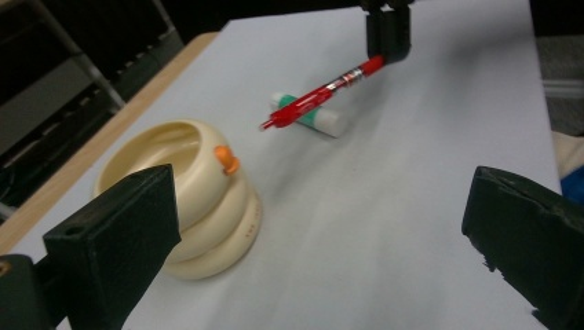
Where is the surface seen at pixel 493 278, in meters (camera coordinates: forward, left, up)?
(0.196, -0.133, -0.075)

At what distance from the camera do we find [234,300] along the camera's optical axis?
230mm

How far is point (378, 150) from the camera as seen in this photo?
0.293 meters

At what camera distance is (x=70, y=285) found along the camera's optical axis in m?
0.059

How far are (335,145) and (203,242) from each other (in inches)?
6.53

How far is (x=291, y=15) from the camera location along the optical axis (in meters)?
0.560

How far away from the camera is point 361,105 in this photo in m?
0.343

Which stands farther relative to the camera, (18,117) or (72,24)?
(72,24)

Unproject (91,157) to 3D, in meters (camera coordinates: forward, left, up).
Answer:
(0.452, 0.305, 0.013)

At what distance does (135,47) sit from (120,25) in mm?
171

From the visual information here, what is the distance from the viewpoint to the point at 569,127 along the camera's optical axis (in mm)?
926

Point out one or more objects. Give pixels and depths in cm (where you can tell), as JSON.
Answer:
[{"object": "glue stick", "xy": [313, 118]}, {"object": "cup", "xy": [186, 200], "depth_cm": 18.7}, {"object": "pen", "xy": [317, 96], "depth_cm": 22.5}]

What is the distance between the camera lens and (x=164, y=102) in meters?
0.465

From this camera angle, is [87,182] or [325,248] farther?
[87,182]

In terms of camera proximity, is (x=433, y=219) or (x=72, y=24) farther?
(x=72, y=24)

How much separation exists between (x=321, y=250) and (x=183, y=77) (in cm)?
40.1

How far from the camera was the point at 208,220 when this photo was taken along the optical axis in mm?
208

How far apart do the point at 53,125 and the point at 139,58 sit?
0.786m
